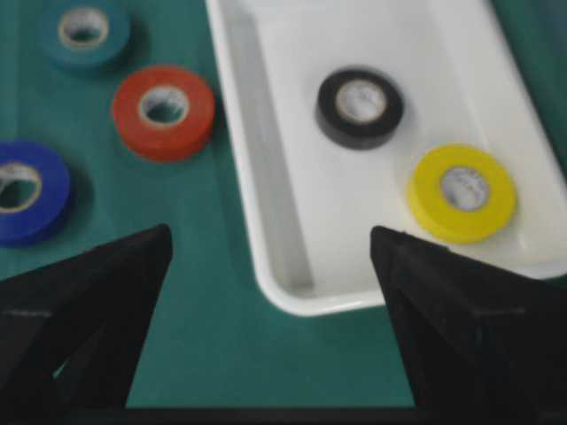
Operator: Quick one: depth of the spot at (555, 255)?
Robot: ~39.0cm
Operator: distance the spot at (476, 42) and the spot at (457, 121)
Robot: ~6.7cm
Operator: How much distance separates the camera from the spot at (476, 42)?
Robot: ~46.1cm
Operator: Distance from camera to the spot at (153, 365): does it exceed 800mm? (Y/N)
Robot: N
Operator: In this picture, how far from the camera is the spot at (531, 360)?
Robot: ~7.9cm
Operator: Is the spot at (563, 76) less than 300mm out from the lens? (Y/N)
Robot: N
